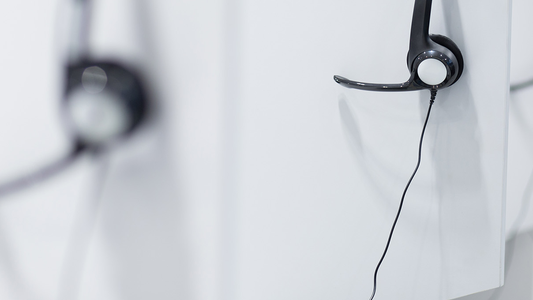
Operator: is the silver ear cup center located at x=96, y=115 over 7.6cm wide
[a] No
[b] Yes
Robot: [a]
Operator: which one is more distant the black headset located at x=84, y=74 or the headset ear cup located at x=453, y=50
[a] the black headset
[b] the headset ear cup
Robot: [b]
